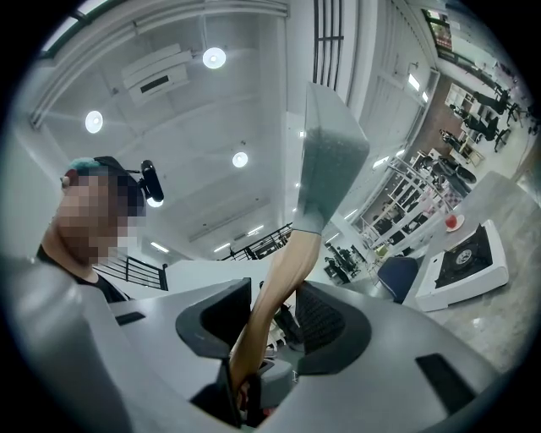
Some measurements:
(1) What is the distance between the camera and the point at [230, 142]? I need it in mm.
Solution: 4019 millimetres.
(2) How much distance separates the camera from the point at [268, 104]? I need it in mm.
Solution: 3482 millimetres.
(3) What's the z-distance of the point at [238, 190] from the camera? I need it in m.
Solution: 5.746 metres.
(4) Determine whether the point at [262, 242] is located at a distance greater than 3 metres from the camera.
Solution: Yep.
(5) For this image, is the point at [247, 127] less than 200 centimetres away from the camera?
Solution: Nope.
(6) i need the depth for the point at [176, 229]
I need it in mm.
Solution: 5375 millimetres.
